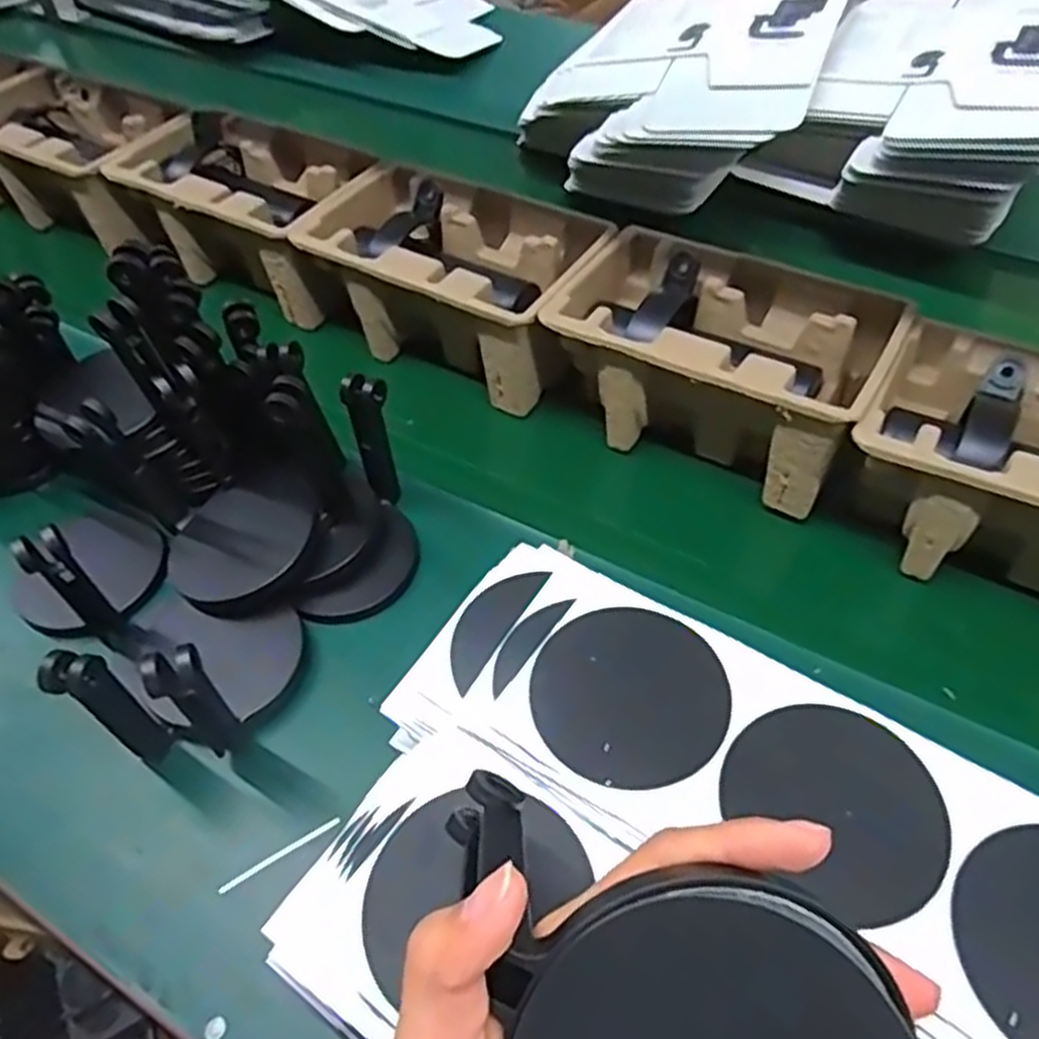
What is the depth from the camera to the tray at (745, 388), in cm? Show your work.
Opposite edges: (552, 294), (862, 413)
Real size across the view ~ 24.4 cm
Apparent size = sqrt((862 - 552)**2 + (413 - 294)**2) = 332 px
Focal length ~ 810 px
Distance from the camera = focal length * real size / apparent size = 810 * 24.4 / 332 = 59.5 cm
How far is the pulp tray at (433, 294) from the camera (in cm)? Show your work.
Opposite edges: (292, 243), (559, 343)
Real size across the view ~ 23.6 cm
Apparent size = sqrt((559 - 292)**2 + (343 - 243)**2) = 285 px
Distance from the camera = focal length * real size / apparent size = 810 * 23.6 / 285 = 67.1 cm
